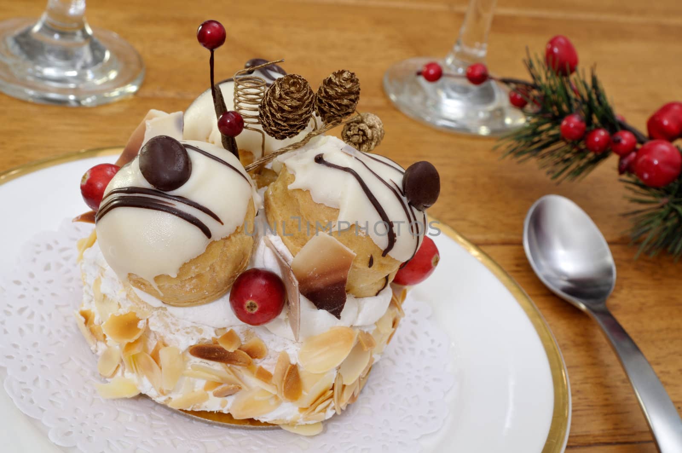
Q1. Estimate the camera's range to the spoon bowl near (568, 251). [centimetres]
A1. Its depth is about 38.0 cm.

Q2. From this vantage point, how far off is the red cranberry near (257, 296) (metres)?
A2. About 0.254 m from the camera.

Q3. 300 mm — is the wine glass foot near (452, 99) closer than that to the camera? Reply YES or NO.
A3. NO

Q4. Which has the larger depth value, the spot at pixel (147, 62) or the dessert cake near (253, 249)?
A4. Looks like the spot at pixel (147, 62).

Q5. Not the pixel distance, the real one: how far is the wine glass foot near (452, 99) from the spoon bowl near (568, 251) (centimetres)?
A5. Looks like 12.9 cm.

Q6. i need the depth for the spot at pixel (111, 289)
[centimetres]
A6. Approximately 27.1 cm.

